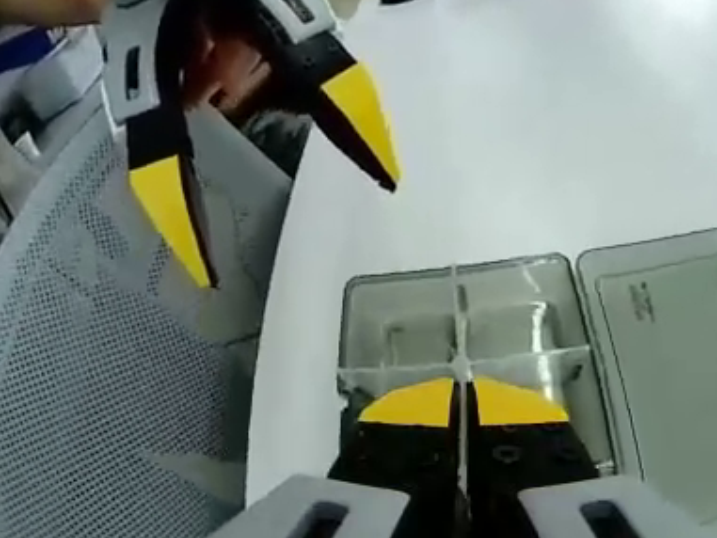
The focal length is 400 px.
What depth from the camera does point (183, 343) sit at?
260mm

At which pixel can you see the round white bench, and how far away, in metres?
(661,104), 0.264 metres

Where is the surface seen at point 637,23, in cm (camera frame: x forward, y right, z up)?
(34.9, 35.4, 31.7)

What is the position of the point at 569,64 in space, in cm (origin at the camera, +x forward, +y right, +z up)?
(33.3, 21.6, 21.3)

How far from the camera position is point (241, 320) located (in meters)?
0.30

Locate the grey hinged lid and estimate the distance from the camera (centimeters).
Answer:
(702,360), 14.6 centimeters

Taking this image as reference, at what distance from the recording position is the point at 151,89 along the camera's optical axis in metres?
0.13

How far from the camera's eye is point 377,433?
3.30 inches

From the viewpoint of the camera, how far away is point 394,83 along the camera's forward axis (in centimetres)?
39.6

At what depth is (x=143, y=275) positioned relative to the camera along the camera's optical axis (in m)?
0.25

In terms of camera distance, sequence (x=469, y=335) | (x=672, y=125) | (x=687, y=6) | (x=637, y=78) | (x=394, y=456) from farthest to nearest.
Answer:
1. (x=687, y=6)
2. (x=637, y=78)
3. (x=672, y=125)
4. (x=469, y=335)
5. (x=394, y=456)

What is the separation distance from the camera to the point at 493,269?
19.1cm

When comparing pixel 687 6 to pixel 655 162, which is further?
pixel 687 6

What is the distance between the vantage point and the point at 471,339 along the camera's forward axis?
0.716 ft

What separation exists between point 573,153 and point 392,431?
27.4 cm

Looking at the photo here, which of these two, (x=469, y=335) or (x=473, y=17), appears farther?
(x=473, y=17)

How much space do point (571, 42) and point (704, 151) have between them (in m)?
0.22

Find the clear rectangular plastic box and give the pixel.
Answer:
(471, 339)

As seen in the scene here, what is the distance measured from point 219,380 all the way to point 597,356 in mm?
240

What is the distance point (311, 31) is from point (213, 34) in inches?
2.46
